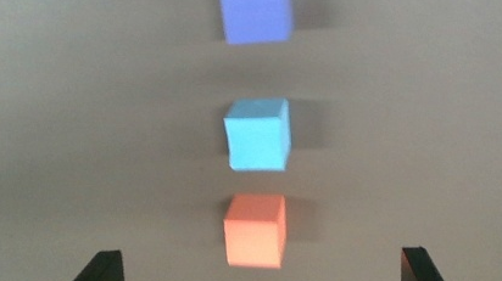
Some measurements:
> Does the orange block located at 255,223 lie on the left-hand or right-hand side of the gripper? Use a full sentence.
Compared with the jaws, the orange block located at 255,223 is off to the left.
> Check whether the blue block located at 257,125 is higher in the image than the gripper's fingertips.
Yes.
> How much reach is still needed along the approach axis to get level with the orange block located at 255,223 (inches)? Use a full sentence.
The along-axis distance from the fingertips to the orange block located at 255,223 works out to 14.0 in.
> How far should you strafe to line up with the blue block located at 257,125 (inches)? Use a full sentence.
Compared with the fingertips, the blue block located at 257,125 sits off to the side by 0.9 in to the left.
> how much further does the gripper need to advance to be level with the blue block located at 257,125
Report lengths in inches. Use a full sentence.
Looking down the gripper's axis, the fingertips are behind the blue block located at 257,125 by 12.8 in.
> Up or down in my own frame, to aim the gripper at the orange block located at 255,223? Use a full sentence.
In gripper coordinates, the vertical direction toward the orange block located at 255,223 is down.
